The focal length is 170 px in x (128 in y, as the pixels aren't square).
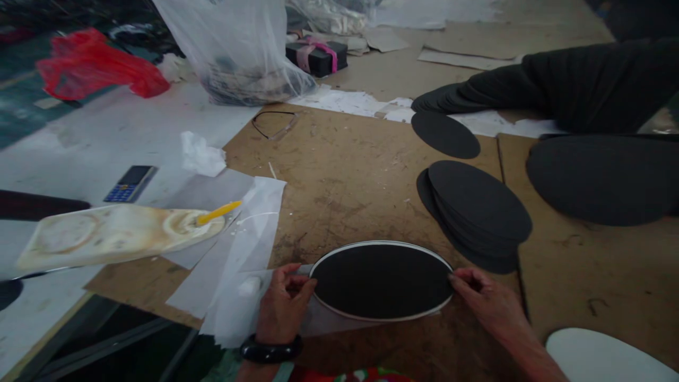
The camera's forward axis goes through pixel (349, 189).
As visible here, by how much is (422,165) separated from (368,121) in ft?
0.790

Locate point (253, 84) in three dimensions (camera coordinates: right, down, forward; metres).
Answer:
(-0.269, -0.389, 0.464)

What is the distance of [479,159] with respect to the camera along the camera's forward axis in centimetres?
42.5

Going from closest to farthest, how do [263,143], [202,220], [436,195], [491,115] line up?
[202,220], [436,195], [263,143], [491,115]

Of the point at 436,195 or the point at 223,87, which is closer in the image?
the point at 436,195

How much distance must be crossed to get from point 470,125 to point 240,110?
72.4 cm

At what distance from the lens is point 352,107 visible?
1.737 ft

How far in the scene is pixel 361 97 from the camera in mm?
551

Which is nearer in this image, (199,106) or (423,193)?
(423,193)

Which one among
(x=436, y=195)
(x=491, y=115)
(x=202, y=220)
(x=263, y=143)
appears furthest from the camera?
(x=491, y=115)

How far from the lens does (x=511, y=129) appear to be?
18.59 inches

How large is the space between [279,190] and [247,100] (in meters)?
0.415

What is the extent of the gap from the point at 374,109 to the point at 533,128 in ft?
1.523

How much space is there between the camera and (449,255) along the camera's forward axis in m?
0.322

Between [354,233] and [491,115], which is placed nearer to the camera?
[354,233]

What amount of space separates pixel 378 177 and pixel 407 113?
1.025 ft

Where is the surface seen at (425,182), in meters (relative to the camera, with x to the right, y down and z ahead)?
(0.174, -0.018, 0.383)

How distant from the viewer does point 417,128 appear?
1.583 feet

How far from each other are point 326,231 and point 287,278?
121mm

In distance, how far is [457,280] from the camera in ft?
0.874

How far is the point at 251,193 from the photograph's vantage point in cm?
37.2

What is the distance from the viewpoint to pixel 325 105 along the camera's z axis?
1.754 feet

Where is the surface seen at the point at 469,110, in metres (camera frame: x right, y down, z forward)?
(0.368, -0.321, 0.510)
